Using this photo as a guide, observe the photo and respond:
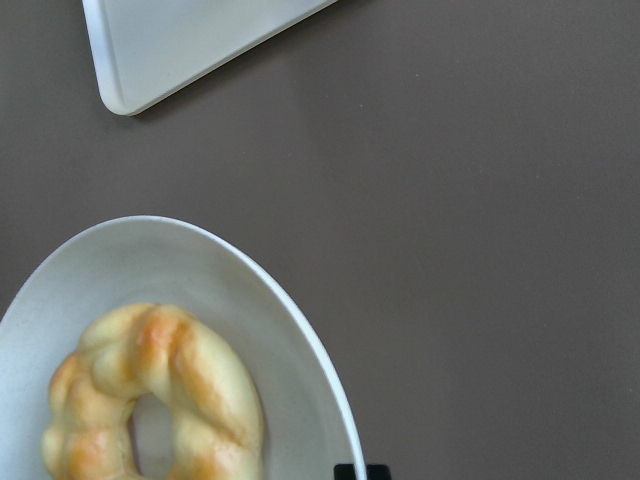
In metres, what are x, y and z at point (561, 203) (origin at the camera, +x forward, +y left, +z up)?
(0.272, -0.141, 0.021)

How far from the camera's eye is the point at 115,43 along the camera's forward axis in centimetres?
43.1

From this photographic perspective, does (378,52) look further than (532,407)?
Yes

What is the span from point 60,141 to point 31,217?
0.083 meters

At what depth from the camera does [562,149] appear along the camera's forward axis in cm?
27.4

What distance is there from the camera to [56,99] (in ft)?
1.518

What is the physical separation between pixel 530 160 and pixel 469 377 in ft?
0.454

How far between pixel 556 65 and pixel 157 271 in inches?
10.07

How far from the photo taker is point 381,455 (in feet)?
1.007

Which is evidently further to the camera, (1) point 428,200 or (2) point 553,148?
(1) point 428,200

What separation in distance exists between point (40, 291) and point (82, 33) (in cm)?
34.6

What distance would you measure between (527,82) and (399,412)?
0.224m

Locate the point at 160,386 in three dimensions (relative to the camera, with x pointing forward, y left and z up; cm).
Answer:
(19.1, 6.6, -6.1)

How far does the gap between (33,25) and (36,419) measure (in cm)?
44.5

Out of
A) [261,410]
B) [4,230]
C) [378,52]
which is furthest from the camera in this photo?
[4,230]

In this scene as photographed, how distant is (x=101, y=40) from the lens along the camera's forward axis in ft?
1.429

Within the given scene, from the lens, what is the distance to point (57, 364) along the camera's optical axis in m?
0.223

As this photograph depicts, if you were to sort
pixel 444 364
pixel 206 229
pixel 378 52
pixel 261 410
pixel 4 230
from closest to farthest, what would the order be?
1. pixel 261 410
2. pixel 444 364
3. pixel 378 52
4. pixel 206 229
5. pixel 4 230

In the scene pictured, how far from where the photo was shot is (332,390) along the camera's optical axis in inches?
6.50

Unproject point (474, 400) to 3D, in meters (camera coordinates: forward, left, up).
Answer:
(0.285, -0.094, -0.100)

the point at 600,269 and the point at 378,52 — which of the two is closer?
the point at 600,269

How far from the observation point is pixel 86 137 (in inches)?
17.39

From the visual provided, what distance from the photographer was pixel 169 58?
40.2 cm
